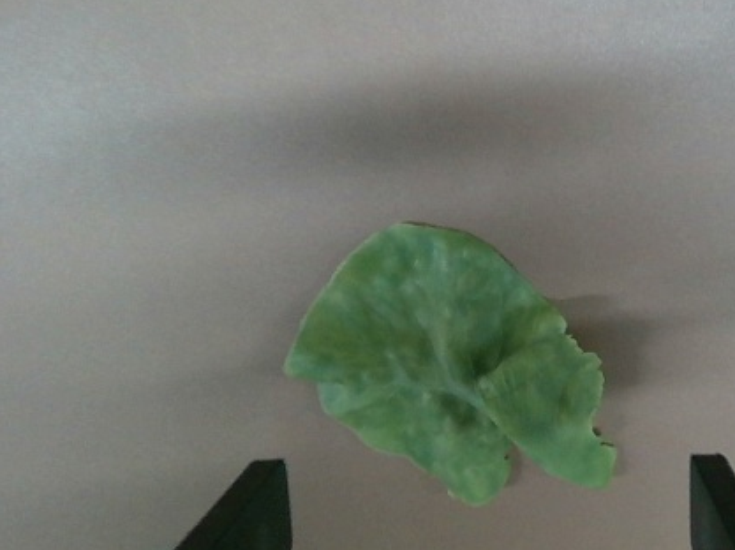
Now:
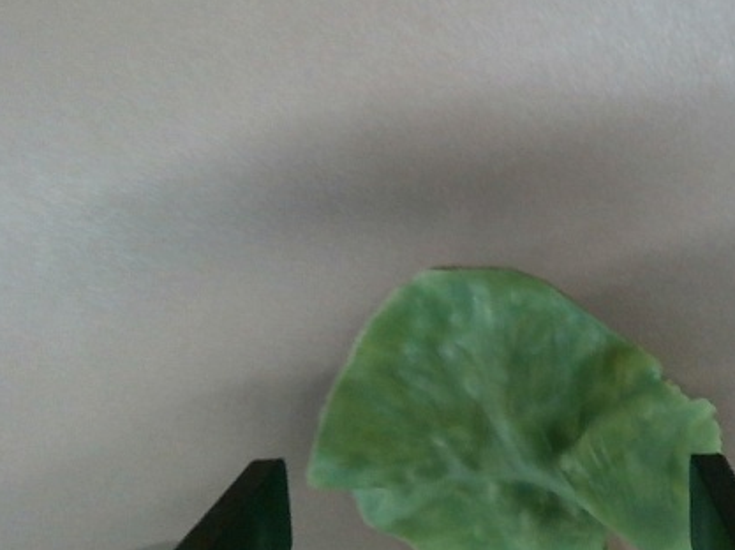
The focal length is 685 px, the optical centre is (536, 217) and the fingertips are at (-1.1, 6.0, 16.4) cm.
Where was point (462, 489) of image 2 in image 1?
[403, 394]
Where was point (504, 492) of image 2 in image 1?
[434, 400]
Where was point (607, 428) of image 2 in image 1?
[517, 363]
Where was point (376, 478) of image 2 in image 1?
[337, 376]
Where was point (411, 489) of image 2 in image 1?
[363, 388]
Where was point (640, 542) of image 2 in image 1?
[529, 450]
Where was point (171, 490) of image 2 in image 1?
[177, 367]
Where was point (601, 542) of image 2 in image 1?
[504, 451]
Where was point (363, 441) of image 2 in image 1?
[332, 346]
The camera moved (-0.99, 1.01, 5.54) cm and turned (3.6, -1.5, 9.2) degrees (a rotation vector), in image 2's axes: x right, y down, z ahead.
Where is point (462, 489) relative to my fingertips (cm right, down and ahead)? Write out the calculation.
Match in image 1: (403, 394)
Lens distortion: small
Without the rotation = (403, 394) rotated by (-3.6, 1.5, -9.2) degrees = (453, 458)
Parallax in y = 458 - 489 = -31 px
Pixels from centre = 458 - 217 = 241 px
Depth = (focal length * move down - pixels from centre * move ahead) / parallax = (685 * 1.01 - 241 * 5.54) / (-31) = (691.85 - 1335.14) / (-31) = -643.29 / (-31) = 20.8 cm
Right of the camera = (x - centre x) * depth / focal length = (462 - 536) * 20.8 / 685 = -2.2 cm
Down from the camera = (y - centre y) * depth / focal length = (489 - 217) * 20.8 / 685 = 8.3 cm
Offset = (right, down, depth) - fingertips = (-2.2, 8.3, 20.8) - (-1.1, 6.0, 16.4) = (-1.1, 2.3, 4.4) cm
Would closing now pinch that exact spot? no
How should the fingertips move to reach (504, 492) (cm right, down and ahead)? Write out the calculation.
Match in image 1: (434, 400)
Lens distortion: small
Without the rotation = (434, 400) rotated by (-3.6, 1.5, -9.2) degrees = (485, 459)
Parallax in y = 459 - 492 = -33 px
Pixels from centre = 459 - 217 = 242 px
Depth = (focal length * move down - pixels from centre * move ahead) / parallax = (685 * 1.01 - 242 * 5.54) / (-33) = (691.85 - 1340.68) / (-33) = -648.83 / (-33) = 19.7 cm
Right of the camera = (x - centre x) * depth / focal length = (504 - 536) * 19.7 / 685 = -0.9 cm
Down from the camera = (y - centre y) * depth / focal length = (492 - 217) * 19.7 / 685 = 7.9 cm
Offset = (right, down, depth) - fingertips = (-0.9, 7.9, 19.7) - (-1.1, 6.0, 16.4) = (0.2, 1.9, 3.3) cm
Would closing now pinch that exact spot? no
